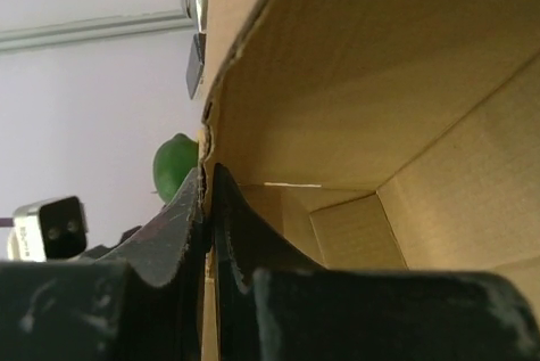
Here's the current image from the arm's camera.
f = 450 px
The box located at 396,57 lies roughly 7 centimetres from the fingertips.
